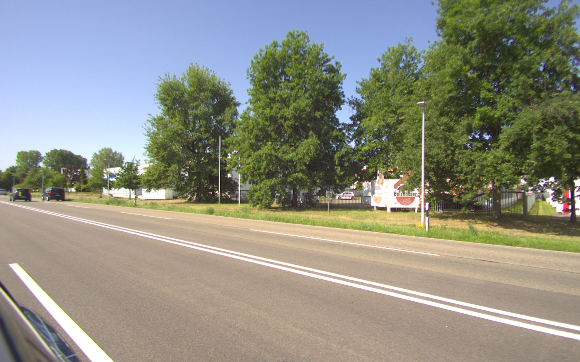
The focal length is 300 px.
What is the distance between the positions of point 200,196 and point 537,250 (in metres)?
30.5

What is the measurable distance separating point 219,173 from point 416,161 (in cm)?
1988

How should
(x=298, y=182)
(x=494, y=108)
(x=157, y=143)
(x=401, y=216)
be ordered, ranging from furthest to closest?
(x=157, y=143)
(x=298, y=182)
(x=401, y=216)
(x=494, y=108)

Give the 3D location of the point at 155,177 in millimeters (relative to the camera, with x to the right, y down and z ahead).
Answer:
(-13454, -287, 31253)

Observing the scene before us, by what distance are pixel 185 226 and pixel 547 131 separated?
15337 mm

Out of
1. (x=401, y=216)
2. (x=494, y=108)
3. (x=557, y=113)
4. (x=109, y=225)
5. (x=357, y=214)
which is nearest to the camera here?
(x=109, y=225)

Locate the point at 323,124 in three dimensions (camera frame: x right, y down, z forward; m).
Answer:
(3.50, -4.92, 27.62)

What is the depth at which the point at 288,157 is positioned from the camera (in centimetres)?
2199

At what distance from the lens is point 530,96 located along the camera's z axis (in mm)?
13745

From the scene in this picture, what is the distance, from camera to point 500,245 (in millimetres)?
8472

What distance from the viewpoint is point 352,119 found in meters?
27.9

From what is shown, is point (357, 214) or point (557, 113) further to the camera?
point (357, 214)

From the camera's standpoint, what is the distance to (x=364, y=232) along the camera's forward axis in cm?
1094

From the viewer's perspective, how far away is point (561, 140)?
11573 mm

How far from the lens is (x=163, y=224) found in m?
12.3

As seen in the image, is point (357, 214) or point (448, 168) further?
point (357, 214)

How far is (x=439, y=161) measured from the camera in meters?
15.9

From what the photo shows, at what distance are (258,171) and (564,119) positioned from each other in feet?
56.1

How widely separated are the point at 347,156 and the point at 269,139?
618 centimetres

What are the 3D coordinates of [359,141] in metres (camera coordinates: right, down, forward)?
(6.78, -3.46, 27.54)

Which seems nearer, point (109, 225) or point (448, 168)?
point (109, 225)

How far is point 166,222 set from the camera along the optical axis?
44.4 feet

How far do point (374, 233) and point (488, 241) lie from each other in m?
3.37
